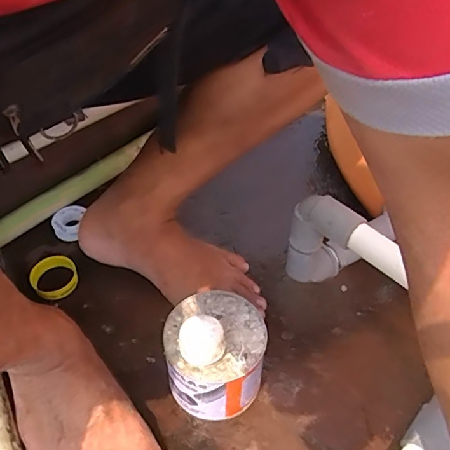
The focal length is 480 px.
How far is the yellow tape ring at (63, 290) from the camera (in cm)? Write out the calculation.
Edge pixels: (28, 278), (78, 278)
Real size ≈ 6.3 cm
Size in pixels = 78 − 28 = 50 px
Distance from the camera = focal length × real size ÷ size in pixels = 480 × 6.3 ÷ 50 = 60.5 cm
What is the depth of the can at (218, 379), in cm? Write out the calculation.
Edge pixels: (214, 289), (214, 421)
Real size ≈ 13.4 cm
Size in pixels = 421 − 289 = 132 px
Distance from the camera = focal length × real size ÷ size in pixels = 480 × 13.4 ÷ 132 = 48.7 cm
